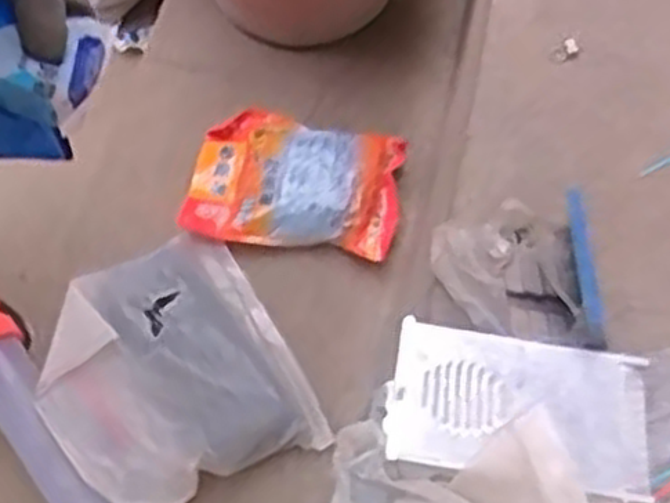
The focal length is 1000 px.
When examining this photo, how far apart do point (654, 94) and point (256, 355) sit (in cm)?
40.6

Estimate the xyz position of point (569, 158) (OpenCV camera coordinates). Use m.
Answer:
(0.184, -0.073, 0.796)

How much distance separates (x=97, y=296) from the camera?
0.90 m

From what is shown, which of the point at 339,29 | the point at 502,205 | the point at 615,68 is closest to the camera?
the point at 502,205

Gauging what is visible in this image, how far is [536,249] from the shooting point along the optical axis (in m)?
0.74

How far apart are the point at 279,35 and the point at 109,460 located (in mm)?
539

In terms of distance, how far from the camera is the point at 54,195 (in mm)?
1080

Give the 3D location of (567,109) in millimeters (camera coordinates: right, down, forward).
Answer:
(187, -115, 820)

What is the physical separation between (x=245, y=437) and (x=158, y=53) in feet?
1.56

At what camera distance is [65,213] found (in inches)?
41.89

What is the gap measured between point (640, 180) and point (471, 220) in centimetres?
14.6

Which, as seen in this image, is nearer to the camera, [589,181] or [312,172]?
[589,181]

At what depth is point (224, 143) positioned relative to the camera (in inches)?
39.97

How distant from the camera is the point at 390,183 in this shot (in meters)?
1.00

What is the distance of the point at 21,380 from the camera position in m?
0.86

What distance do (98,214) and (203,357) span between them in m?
0.23

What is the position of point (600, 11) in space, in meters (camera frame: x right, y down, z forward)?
(0.225, -0.204, 0.862)

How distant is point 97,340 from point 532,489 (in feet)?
1.39

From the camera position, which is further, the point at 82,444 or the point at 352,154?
the point at 352,154

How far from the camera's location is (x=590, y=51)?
84.0 centimetres

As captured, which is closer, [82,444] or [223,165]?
[82,444]

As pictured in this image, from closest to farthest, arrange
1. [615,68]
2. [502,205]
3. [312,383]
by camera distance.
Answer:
[502,205], [615,68], [312,383]

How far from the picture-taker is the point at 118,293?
2.976ft
